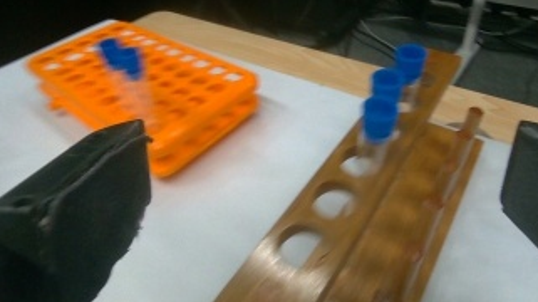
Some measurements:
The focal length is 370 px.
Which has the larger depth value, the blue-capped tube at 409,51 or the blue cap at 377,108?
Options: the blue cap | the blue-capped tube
the blue-capped tube
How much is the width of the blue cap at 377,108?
1.4 centimeters
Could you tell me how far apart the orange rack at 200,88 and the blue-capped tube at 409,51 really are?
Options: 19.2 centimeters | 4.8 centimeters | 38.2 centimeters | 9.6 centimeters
19.2 centimeters
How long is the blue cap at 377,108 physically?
1.9 centimeters
